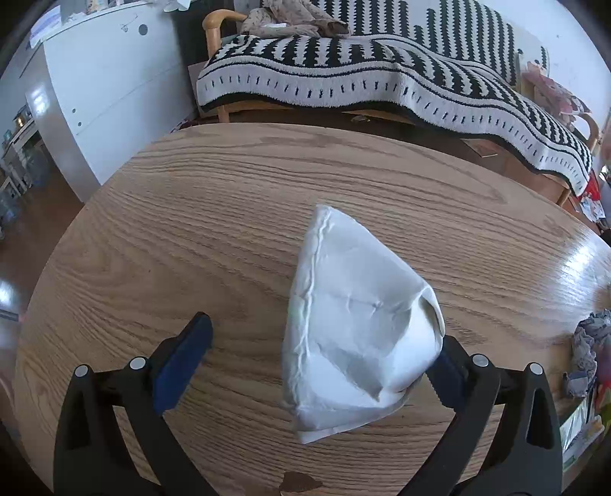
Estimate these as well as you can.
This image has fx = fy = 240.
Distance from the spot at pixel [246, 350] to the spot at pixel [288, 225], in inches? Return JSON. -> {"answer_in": 3.2}
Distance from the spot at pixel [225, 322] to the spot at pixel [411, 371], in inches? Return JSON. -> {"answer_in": 3.8}
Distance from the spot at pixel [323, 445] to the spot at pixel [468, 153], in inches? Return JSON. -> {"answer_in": 57.5}
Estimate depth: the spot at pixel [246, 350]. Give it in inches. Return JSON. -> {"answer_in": 4.3}
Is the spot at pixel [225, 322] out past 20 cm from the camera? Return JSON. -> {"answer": false}
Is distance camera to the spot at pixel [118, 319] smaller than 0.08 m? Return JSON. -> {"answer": false}
